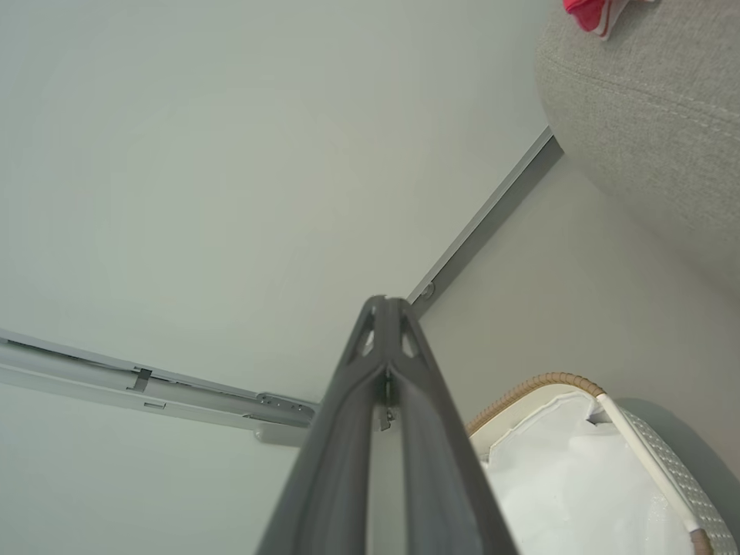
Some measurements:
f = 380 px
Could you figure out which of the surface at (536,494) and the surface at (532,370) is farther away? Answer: The surface at (532,370).
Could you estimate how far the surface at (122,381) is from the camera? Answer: 757 mm.
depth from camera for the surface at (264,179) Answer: 604 mm.
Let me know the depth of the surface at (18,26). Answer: 430 mm.
